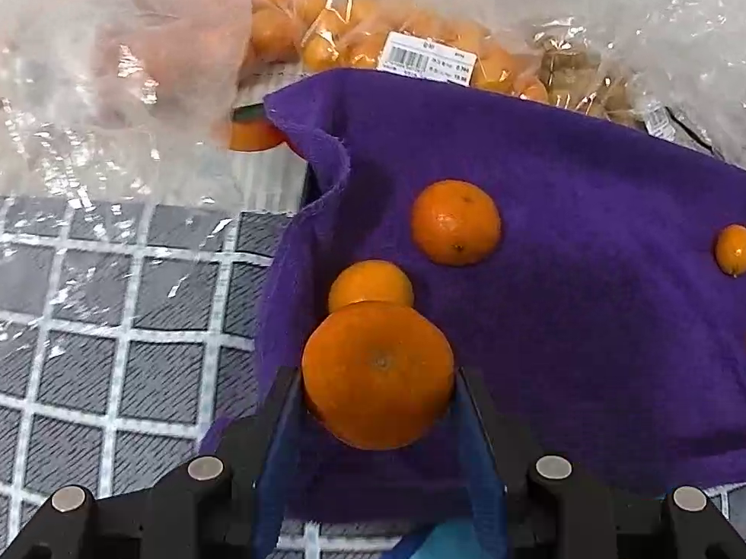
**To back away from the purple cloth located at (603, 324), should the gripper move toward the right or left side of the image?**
left

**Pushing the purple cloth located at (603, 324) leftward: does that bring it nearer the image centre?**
yes

